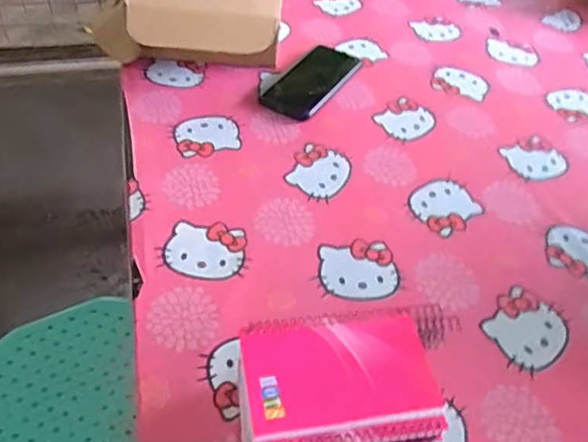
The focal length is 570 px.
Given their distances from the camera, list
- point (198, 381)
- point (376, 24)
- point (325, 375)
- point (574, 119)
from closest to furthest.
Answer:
point (325, 375) < point (198, 381) < point (574, 119) < point (376, 24)

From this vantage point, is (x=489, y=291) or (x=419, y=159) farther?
(x=419, y=159)

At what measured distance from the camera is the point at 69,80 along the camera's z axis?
146.7 centimetres

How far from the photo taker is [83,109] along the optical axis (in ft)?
4.97

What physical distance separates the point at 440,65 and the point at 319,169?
0.31 metres

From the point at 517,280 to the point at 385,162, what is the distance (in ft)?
0.67

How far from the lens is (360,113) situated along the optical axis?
0.75 meters

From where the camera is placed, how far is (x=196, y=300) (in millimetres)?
536

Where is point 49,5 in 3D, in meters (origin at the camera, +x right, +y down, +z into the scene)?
(-0.586, -0.516, 1.374)

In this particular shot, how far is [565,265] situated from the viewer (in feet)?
1.98

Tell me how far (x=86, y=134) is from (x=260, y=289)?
1186 mm

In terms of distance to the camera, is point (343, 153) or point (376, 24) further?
point (376, 24)

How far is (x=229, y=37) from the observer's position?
72.1cm

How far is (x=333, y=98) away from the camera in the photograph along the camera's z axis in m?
0.76

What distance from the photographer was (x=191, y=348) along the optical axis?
0.50m

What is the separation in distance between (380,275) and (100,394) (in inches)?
16.19

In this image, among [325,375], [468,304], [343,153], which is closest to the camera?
[325,375]

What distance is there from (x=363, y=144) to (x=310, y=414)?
0.40 meters

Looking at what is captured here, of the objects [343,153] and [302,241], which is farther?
[343,153]

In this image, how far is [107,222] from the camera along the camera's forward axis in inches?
65.94

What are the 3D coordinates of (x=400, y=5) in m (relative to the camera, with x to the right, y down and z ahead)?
(0.182, -0.367, 0.972)

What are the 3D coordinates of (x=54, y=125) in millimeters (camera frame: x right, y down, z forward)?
(-641, -255, 1535)

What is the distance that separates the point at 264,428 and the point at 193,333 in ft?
0.53
